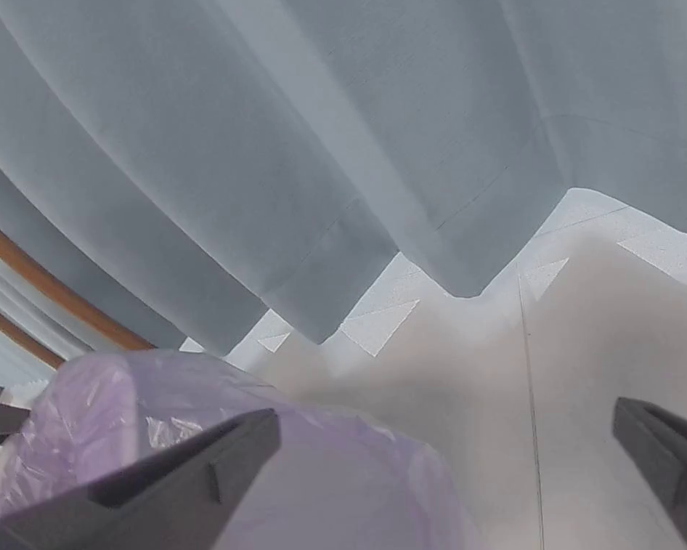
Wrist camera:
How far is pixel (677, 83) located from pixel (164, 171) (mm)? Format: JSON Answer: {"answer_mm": 364}
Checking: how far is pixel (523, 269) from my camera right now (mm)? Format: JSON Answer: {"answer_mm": 323}
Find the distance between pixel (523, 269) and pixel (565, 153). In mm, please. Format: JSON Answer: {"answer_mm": 115}
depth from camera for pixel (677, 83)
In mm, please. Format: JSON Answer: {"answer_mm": 134}
